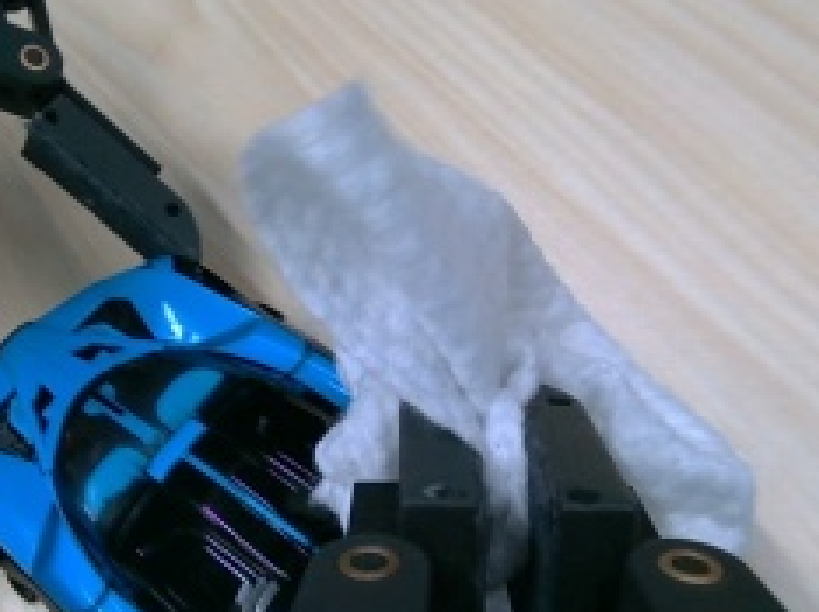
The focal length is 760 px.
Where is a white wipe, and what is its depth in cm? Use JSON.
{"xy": [418, 271], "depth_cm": 9.7}
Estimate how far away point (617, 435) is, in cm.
10.4
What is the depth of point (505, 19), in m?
0.214
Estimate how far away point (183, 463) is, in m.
0.134
